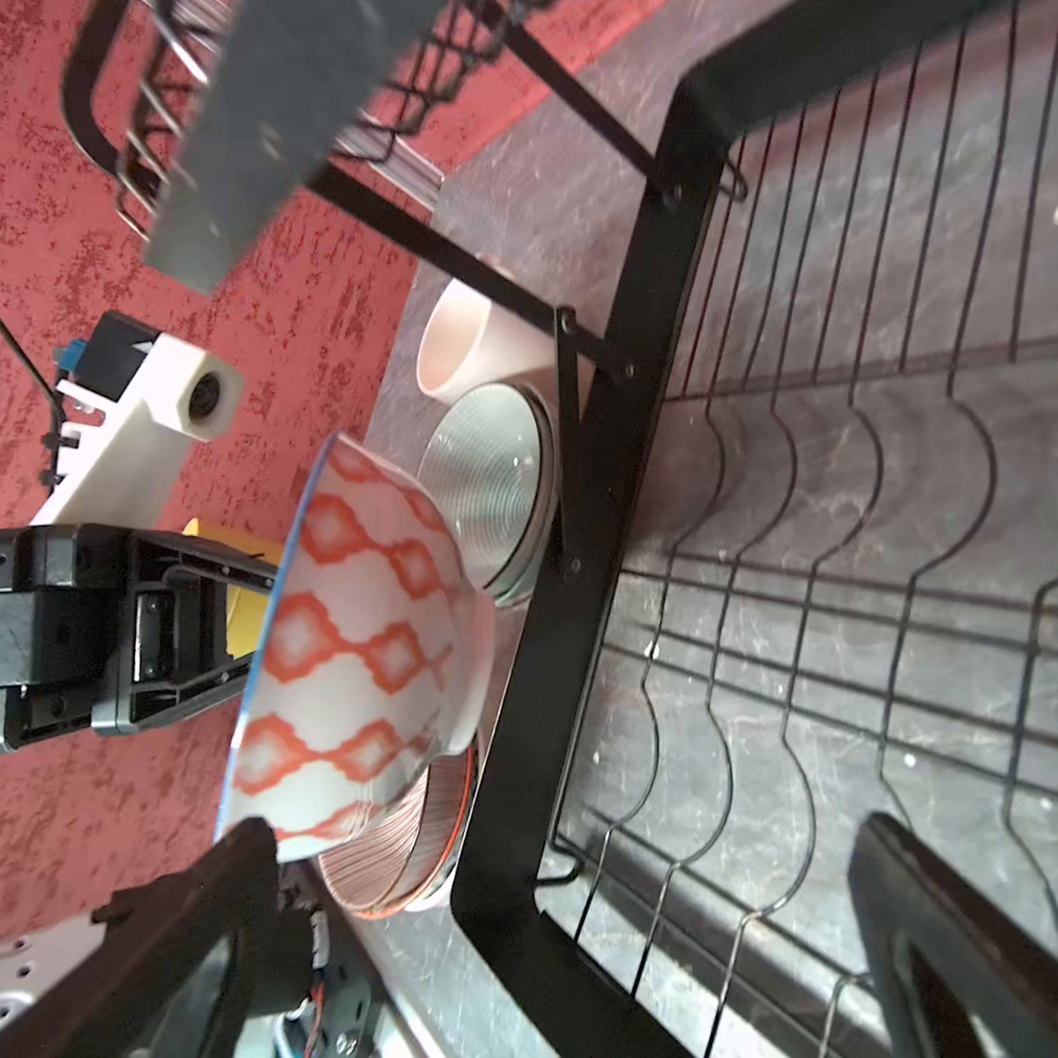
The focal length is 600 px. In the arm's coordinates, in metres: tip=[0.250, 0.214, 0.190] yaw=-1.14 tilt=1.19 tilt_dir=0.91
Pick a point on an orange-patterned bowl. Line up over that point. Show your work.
Orange-patterned bowl: at (368, 681)
Going straight down, the gripper lands at: (948, 855)
Gap right in the image: about -0.050 m
Gap up in the image: about 0.034 m
Image right, in the arm's axes = (cos(yaw), sin(yaw)) = (cos(-1.14), sin(-1.14)) = (0.418, -0.909)
Image up, in the arm's axes = (-sin(yaw), cos(yaw)) = (0.909, 0.418)
Move = gap right * image right + gap up * image up = -0.050 * (0.418, -0.909) + 0.034 * (0.909, 0.418) = (0.010, 0.060) m
Target = tip + move = (0.250, 0.214) + (0.010, 0.060) = (0.260, 0.274) m
Length of the move = sqrt(0.010^2 + 0.060^2) = 0.061 m
Lined up before the move (within 0.02 m)? 0.061 >= 0.02, so no
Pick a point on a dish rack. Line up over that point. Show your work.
Dish rack: at (974, 567)
Going straight down, the gripper lands at: (948, 855)
Gap right in the image: about 0.035 m
Gap up in the image: about 0.084 m
Image right, in the arm's axes = (cos(yaw), sin(yaw)) = (cos(-1.14), sin(-1.14)) = (0.418, -0.909)
Image up, in the arm's axes = (-sin(yaw), cos(yaw)) = (0.909, 0.418)
Move = gap right * image right + gap up * image up = 0.035 * (0.418, -0.909) + 0.084 * (0.909, 0.418) = (0.091, 0.003) m
Target = tip + move = (0.250, 0.214) + (0.091, 0.003) = (0.341, 0.217) m
Length of the move = sqrt(0.091^2 + 0.003^2) = 0.091 m
Lined up before the move (within 0.02 m)? 0.091 >= 0.02, so no
